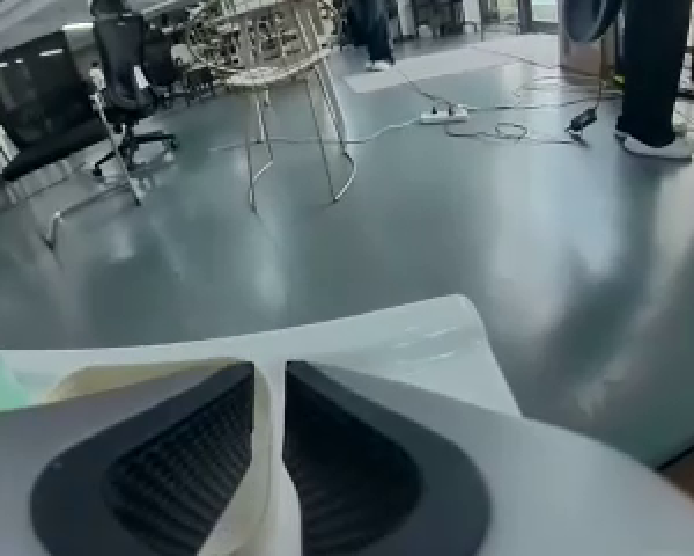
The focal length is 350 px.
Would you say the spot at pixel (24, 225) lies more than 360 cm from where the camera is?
No
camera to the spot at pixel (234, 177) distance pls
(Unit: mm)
1506 mm
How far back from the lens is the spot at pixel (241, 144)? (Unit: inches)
72.4 in
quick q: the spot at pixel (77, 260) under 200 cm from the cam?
Yes
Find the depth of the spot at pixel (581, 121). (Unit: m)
1.212 m
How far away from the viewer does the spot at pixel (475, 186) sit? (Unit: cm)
111.4 cm
